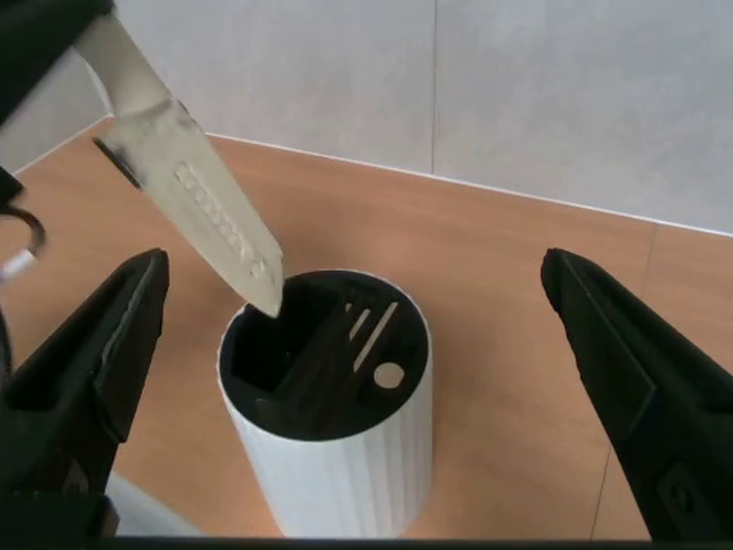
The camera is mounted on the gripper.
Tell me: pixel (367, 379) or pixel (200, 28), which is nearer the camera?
In this photo, of pixel (367, 379) and pixel (200, 28), the one closer to the camera is pixel (367, 379).

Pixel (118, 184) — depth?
The camera sees pixel (118, 184) at a depth of 91.5 centimeters.

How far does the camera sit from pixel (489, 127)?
Pixel (489, 127) lies at roughly 72.2 centimeters from the camera.

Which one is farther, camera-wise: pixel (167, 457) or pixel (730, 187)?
Between pixel (167, 457) and pixel (730, 187), the more distant from the lens is pixel (730, 187).

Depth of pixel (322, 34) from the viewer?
From the lens, pixel (322, 34) is about 73.5 centimeters away.

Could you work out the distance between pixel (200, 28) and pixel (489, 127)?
The 3D distance between pixel (200, 28) and pixel (489, 127) comes to 51.3 centimeters.

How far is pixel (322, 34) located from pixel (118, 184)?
Between pixel (322, 34) and pixel (118, 184), the distance is 48.5 centimeters.

